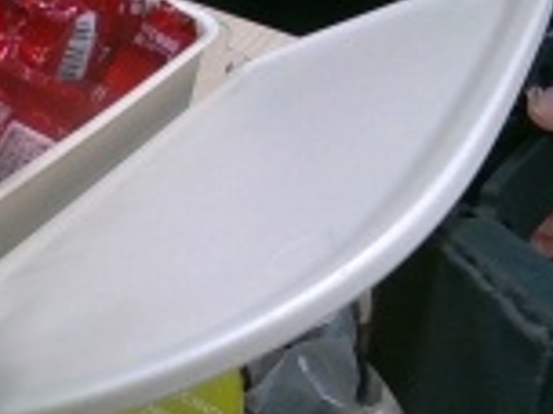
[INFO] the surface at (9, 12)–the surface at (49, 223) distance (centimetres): 5.5
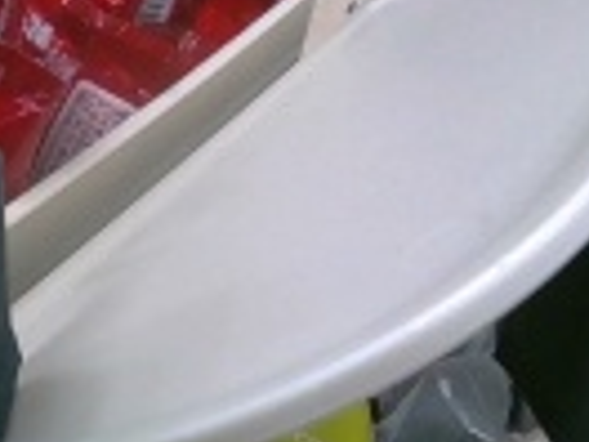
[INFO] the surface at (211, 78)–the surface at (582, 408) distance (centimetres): 10.0
